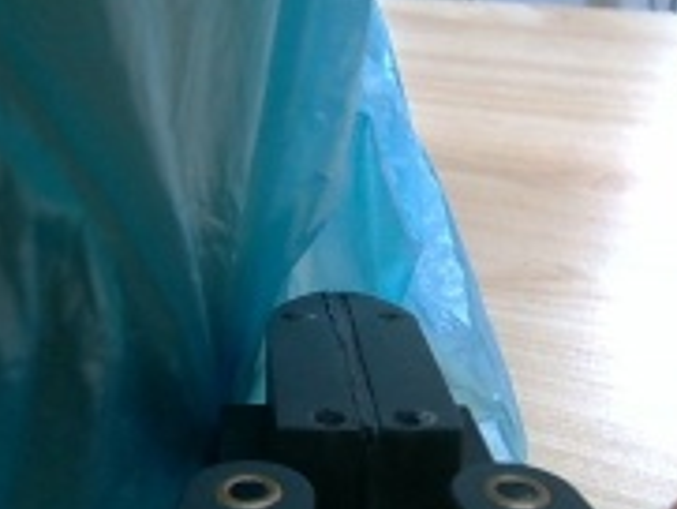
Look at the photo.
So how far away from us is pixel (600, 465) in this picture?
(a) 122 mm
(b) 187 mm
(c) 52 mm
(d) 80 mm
b
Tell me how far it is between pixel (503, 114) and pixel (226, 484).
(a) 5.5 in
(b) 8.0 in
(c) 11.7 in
c
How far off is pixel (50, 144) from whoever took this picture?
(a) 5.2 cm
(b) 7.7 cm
b
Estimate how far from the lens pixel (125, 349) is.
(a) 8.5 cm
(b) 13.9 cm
a
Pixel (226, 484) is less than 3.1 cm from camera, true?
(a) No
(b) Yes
a
